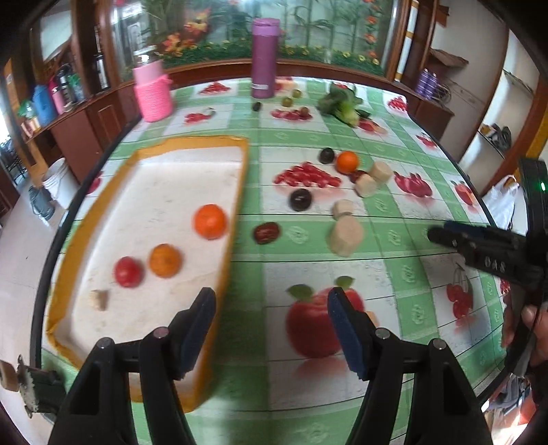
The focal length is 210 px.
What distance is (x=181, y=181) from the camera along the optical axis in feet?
0.854

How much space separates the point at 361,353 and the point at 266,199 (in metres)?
0.207

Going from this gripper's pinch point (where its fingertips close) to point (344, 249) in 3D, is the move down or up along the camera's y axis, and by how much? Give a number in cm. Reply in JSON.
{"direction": "up", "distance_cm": 2.2}

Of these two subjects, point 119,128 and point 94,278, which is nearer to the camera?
point 94,278

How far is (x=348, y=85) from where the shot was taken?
18.76 inches

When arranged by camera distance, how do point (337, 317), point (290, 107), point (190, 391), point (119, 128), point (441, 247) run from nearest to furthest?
point (337, 317) < point (190, 391) < point (441, 247) < point (290, 107) < point (119, 128)

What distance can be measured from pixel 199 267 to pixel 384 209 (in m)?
0.239

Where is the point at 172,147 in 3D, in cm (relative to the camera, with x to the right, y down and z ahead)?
(-14.1, -12.7, 26.1)

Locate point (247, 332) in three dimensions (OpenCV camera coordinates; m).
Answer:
(-0.020, 0.082, 0.165)

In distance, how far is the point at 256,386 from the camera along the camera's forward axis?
139mm

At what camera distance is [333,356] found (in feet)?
0.509

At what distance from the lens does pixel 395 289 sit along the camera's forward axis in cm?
19.1

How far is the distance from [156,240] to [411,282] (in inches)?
11.42

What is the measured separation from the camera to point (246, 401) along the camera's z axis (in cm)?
13.1

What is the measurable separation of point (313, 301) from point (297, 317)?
2.1cm

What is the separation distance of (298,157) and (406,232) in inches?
7.36

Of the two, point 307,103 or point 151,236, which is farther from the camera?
point 307,103

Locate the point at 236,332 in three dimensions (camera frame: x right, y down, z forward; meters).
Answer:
(-0.029, 0.082, 0.164)

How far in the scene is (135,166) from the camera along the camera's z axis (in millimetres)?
264

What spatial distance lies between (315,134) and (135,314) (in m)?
0.381

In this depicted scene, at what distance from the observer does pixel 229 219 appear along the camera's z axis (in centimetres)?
22.8

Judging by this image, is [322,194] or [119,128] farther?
[119,128]

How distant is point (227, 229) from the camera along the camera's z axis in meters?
0.220

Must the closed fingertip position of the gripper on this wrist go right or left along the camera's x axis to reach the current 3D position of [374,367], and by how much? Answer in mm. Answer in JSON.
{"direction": "right", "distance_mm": 39}

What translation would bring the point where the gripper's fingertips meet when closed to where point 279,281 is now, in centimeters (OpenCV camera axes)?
(0.9, 0.8, 6.2)

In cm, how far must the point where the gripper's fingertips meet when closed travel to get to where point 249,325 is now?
5.9

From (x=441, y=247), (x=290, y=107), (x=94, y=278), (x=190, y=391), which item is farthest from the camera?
(x=290, y=107)
